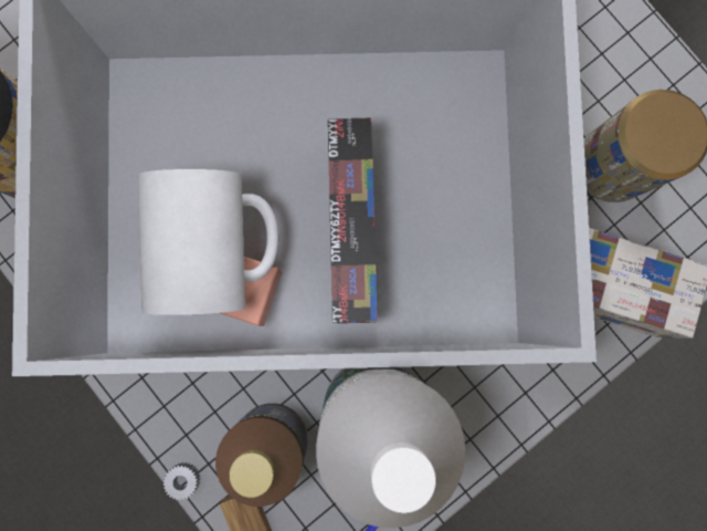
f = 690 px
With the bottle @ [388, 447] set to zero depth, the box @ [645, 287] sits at 246 millimetres.
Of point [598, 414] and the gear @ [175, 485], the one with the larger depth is point [598, 414].
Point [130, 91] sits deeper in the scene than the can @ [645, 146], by 103 millimetres.
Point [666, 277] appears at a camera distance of 587 millimetres.
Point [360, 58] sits 665 millimetres from the camera.
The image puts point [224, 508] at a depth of 605 millimetres.
